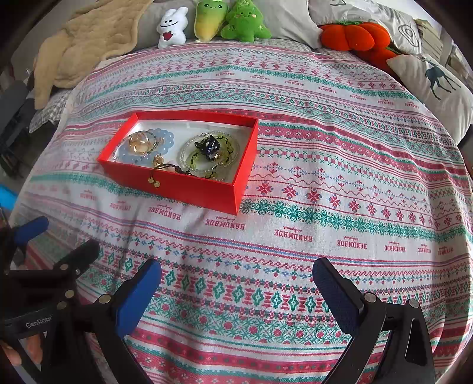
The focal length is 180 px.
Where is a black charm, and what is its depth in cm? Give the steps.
Position in the image: (209, 147)
Edges: (202, 154), (216, 139)
Size in pixels = sqrt((216 - 202)^2 + (154 - 139)^2) = 21 px
Physical size: about 2.1 cm
Distance = focal length * physical size / size in pixels = 180 * 2.1 / 21 = 18.0 cm
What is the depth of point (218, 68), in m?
0.310
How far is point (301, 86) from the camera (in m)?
0.293
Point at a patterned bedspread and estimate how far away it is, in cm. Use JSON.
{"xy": [358, 179], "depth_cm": 20.4}
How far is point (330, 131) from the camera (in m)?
0.232
